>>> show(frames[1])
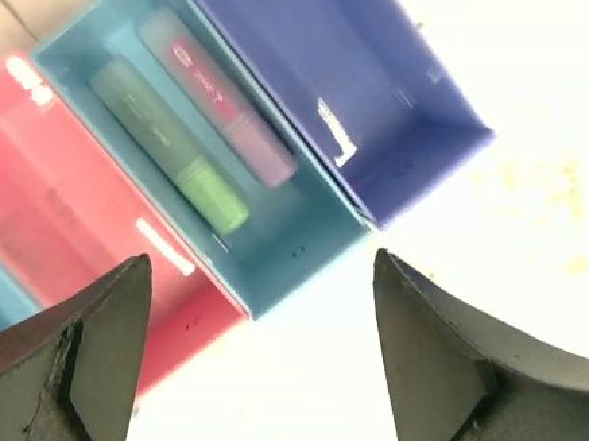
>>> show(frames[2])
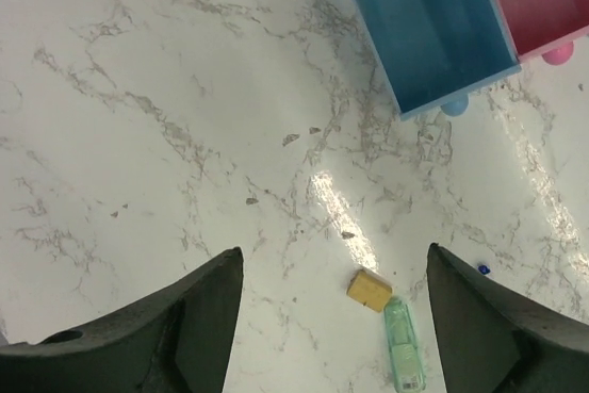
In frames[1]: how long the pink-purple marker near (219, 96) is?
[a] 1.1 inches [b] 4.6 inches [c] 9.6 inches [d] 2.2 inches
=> b
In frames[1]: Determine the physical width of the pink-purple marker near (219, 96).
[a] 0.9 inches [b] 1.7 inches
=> a
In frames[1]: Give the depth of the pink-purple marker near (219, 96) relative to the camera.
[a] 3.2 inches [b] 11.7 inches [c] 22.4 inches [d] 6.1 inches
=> b
